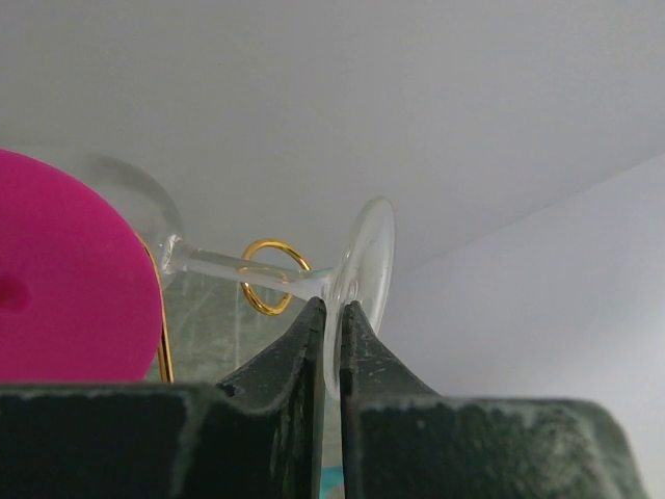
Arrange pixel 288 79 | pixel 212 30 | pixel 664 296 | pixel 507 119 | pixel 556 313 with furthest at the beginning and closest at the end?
pixel 556 313, pixel 664 296, pixel 507 119, pixel 288 79, pixel 212 30

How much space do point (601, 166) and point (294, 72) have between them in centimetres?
57.3

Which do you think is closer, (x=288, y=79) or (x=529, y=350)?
(x=288, y=79)

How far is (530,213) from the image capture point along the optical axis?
0.820m

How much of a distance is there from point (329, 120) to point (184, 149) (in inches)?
5.56

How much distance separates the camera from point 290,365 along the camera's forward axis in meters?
0.089

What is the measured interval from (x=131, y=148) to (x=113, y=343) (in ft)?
1.122

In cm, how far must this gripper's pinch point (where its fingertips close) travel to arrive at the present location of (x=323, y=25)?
26.8

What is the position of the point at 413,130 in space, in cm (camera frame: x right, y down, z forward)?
(9.0, -13.2, 49.3)

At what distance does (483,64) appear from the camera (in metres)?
0.424

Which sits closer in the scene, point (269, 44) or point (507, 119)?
point (269, 44)

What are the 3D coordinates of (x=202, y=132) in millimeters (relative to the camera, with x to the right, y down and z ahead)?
(-118, -106, 414)

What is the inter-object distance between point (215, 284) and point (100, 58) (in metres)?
0.381

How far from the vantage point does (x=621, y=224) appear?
0.741 meters

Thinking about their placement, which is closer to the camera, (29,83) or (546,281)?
(29,83)

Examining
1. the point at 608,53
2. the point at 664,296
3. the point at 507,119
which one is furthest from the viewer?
the point at 664,296

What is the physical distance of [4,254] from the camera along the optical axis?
0.104 m

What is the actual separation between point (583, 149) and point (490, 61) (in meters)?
0.303

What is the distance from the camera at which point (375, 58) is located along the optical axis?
0.385 metres

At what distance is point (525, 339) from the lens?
2.633 feet

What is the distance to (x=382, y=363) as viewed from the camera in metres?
0.089

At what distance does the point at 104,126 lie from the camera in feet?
1.244

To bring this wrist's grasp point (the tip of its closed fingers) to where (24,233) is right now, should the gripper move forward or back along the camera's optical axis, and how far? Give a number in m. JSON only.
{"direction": "back", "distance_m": 0.042}

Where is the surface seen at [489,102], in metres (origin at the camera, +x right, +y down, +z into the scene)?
(0.172, -0.161, 0.481)

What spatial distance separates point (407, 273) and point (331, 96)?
599mm

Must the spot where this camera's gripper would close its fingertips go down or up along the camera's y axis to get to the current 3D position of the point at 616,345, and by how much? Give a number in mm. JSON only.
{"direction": "down", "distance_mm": 143}

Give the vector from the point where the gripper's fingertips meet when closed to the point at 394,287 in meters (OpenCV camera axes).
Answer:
(0.134, 0.064, 0.821)
